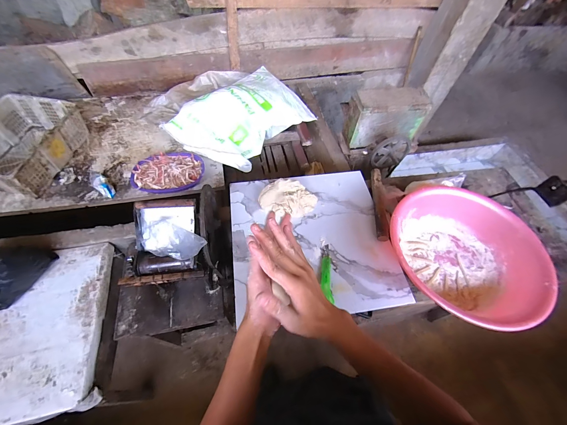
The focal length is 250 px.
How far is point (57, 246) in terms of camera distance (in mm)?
997

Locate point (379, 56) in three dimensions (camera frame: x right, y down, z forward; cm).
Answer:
(68.4, -111.5, 180.7)

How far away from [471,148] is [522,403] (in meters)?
1.75

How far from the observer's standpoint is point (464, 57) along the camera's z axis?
1.70 meters

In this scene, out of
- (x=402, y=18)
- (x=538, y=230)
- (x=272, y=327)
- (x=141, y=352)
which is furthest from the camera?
(x=402, y=18)

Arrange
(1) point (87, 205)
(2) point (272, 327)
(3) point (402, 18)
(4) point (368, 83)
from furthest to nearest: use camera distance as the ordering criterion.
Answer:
(4) point (368, 83) > (3) point (402, 18) > (1) point (87, 205) > (2) point (272, 327)

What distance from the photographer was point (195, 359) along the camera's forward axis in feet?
4.23

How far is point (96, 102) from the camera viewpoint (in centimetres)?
146.3

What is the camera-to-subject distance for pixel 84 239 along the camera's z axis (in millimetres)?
1017

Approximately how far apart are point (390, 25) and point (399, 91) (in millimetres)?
810

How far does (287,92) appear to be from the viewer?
134.4cm

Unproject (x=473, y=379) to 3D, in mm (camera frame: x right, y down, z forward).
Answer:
(1067, 937, 1418)

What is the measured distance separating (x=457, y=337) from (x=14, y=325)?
1.98 metres

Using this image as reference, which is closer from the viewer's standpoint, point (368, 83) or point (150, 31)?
point (150, 31)

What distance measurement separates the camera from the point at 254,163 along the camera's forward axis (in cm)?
151.7

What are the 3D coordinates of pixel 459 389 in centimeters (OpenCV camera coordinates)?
(101.8, 102.2, 146.3)

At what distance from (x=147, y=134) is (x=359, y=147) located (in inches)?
43.92

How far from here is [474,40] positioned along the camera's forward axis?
1622 millimetres

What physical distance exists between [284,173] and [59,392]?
4.147 feet

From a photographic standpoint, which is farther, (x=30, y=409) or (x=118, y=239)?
(x=118, y=239)

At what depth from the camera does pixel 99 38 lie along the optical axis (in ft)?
4.25

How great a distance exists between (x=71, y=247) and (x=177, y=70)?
1.14 metres

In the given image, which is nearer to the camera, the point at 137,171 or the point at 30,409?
the point at 30,409
